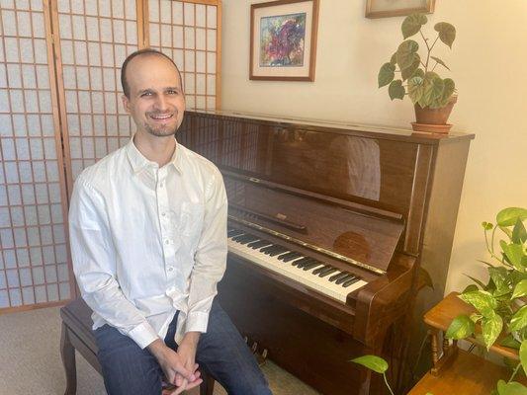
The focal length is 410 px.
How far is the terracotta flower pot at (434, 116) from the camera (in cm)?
149.9
